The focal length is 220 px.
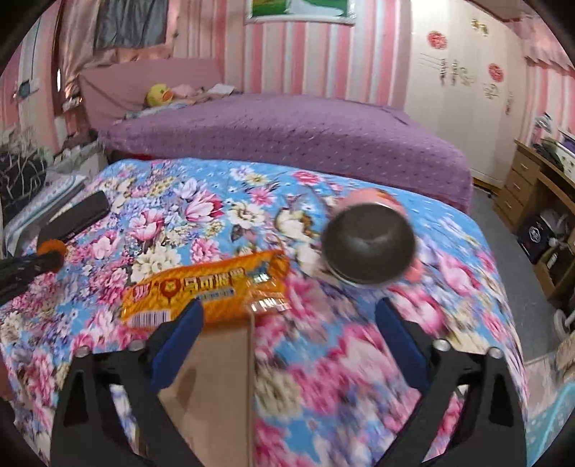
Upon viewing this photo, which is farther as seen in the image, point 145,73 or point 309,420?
point 145,73

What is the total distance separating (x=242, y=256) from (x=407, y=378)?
0.521 feet

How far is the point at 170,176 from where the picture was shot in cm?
31.2

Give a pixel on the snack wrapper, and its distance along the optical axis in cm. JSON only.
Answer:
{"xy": [205, 287], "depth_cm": 16.3}

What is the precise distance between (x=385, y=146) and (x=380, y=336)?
757 mm

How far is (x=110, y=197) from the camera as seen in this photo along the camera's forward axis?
10.82 inches

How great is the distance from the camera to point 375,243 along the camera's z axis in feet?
0.62

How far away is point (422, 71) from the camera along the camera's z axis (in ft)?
4.34

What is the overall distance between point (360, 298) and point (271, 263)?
7.9 cm

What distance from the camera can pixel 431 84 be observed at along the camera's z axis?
54.07 inches

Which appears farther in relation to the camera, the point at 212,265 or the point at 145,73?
the point at 145,73

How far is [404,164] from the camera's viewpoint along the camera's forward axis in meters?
0.72

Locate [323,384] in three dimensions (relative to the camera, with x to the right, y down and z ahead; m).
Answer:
(0.022, 0.095, 0.117)

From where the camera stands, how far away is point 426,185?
2.414 feet

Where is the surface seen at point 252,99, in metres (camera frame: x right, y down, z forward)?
(-0.263, -1.021, 1.420)

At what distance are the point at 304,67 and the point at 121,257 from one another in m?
2.79

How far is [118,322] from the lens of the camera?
13.5 cm

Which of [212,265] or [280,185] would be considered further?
[280,185]
